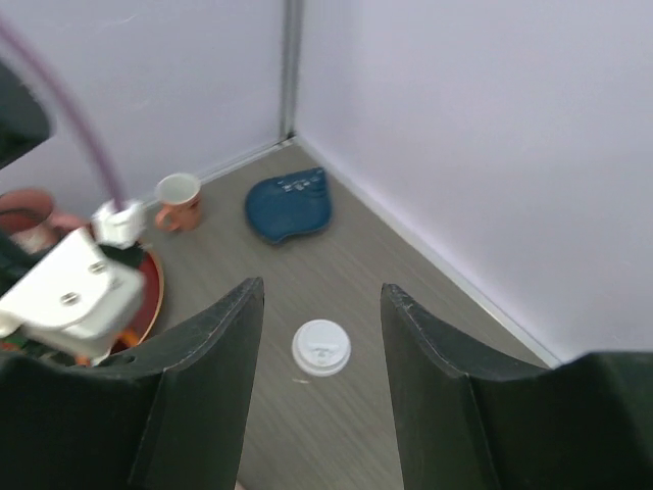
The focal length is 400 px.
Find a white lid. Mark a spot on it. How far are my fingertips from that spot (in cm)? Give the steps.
Where the fingertips would meet: pixel (320, 293), depth ≈ 14.9 cm
White lid: pixel (320, 342), depth ≈ 61.0 cm
Forward = object depth − fingertip depth = 61.0 − 14.9 = 46.1 cm
Right of the fingertips ≈ -0.8 cm
Down from the fingertips ≈ 13.1 cm
Straight-line distance = √(forward² + right² + down²) = √(46.1² + (-0.8)² + 13.1²) = 47.9 cm
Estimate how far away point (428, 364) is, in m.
0.081
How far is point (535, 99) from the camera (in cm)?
50.6
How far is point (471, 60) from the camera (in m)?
0.544
